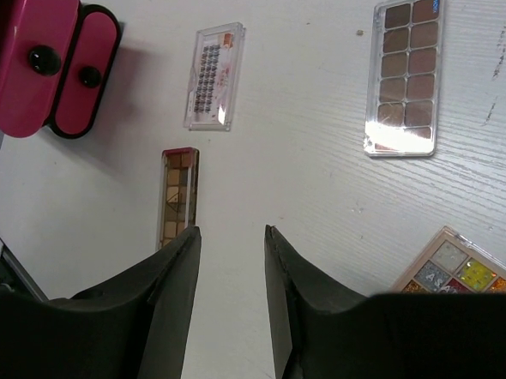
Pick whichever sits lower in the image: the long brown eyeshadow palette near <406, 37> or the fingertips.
The fingertips

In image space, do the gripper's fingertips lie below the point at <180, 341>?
No

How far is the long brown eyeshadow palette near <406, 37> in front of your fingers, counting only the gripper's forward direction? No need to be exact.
Approximately 0.19 metres

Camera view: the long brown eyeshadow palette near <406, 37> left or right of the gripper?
Right

